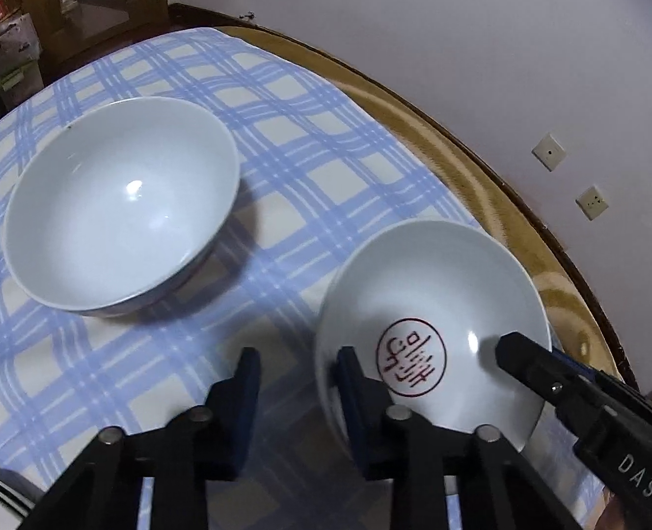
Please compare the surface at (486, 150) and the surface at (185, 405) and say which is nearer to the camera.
the surface at (185, 405)
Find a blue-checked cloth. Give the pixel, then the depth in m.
(303, 155), 0.189 m
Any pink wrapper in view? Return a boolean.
false
